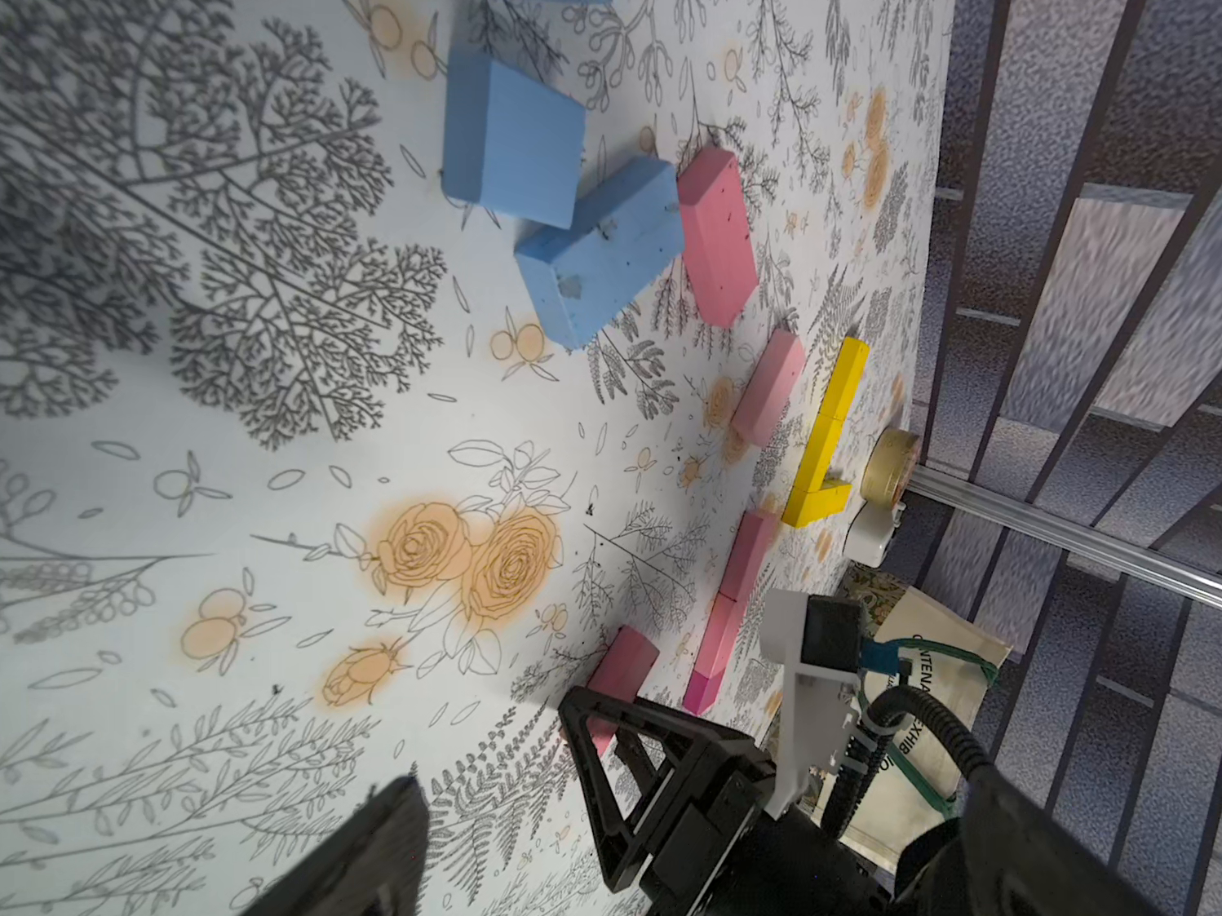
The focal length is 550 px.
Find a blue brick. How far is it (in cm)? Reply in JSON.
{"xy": [514, 127], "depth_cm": 12.8}
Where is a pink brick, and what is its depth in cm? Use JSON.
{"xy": [754, 535], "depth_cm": 38.1}
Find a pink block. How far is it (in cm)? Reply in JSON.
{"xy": [720, 259], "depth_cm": 22.2}
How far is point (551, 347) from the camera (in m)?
0.182
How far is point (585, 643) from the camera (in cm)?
26.6
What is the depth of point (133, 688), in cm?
11.7
